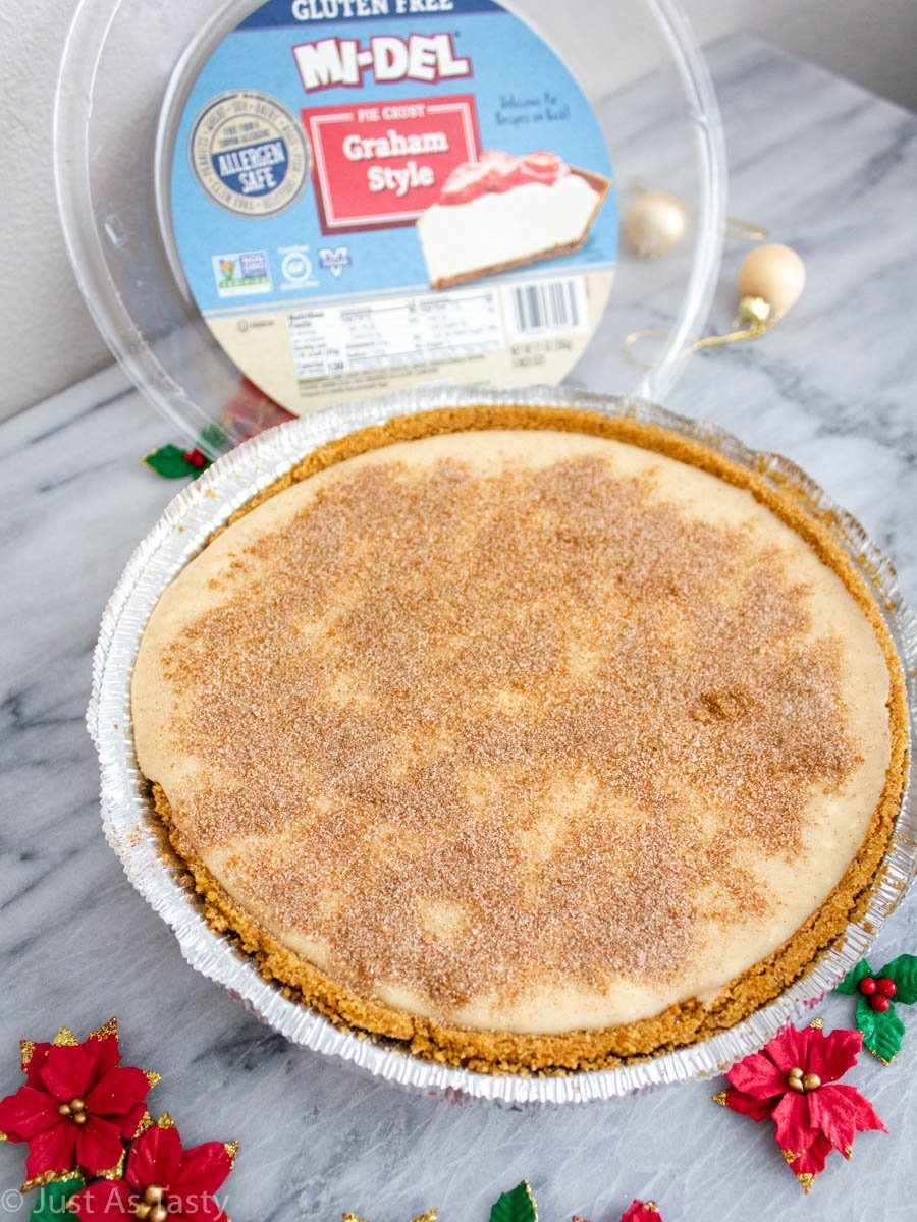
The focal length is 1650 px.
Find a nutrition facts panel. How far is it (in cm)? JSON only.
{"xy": [393, 332], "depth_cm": 54.0}
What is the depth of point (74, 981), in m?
0.460
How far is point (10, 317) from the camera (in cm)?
52.8
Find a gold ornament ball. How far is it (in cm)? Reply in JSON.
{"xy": [772, 276], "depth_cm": 55.9}
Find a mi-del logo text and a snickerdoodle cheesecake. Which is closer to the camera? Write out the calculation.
Mi-del logo text: at (379, 60), depth ≈ 52.1 cm
Snickerdoodle cheesecake: at (524, 737), depth ≈ 44.9 cm
Comparison: 44.9 < 52.1
Closer to the camera: snickerdoodle cheesecake
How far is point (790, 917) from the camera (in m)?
0.433
